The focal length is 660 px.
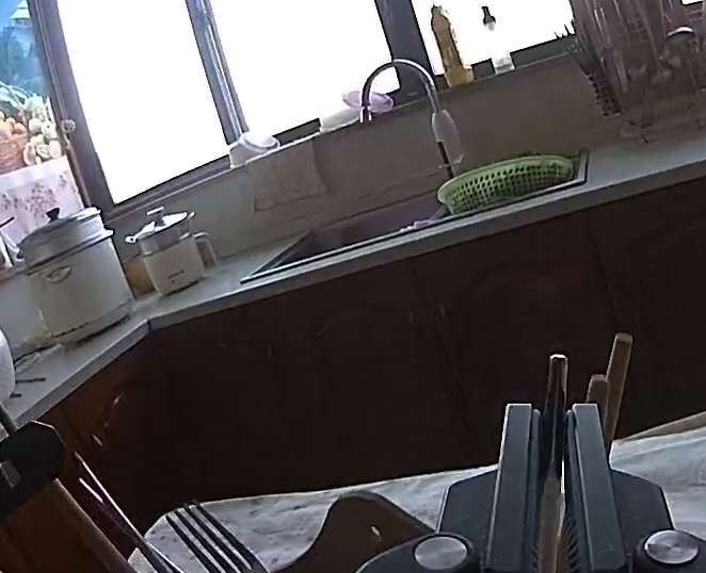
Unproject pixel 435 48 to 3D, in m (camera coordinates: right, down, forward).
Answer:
(0.191, -0.603, 1.587)

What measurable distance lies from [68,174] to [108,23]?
0.529 meters

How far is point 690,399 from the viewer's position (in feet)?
3.599

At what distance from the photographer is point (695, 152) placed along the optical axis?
1.020m

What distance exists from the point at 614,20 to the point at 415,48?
1.999 ft

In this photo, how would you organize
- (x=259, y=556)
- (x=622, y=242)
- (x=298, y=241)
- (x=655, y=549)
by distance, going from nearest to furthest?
1. (x=655, y=549)
2. (x=259, y=556)
3. (x=622, y=242)
4. (x=298, y=241)

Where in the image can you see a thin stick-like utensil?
[551, 544]

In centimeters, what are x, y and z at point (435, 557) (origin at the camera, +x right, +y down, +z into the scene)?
(0.9, 3.6, 8.1)

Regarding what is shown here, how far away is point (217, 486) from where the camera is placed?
1.556 metres

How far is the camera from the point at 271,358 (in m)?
1.403

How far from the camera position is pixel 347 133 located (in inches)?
67.04

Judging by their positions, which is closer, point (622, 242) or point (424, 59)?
point (622, 242)

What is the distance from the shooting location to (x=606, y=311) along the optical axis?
1.111m

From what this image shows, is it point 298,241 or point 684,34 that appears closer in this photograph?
point 684,34

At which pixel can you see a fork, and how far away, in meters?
[213,544], 0.261 meters

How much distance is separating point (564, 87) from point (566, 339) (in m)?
0.671

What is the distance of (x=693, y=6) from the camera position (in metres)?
1.422

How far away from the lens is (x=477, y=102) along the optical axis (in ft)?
5.146

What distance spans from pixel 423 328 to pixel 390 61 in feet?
2.352
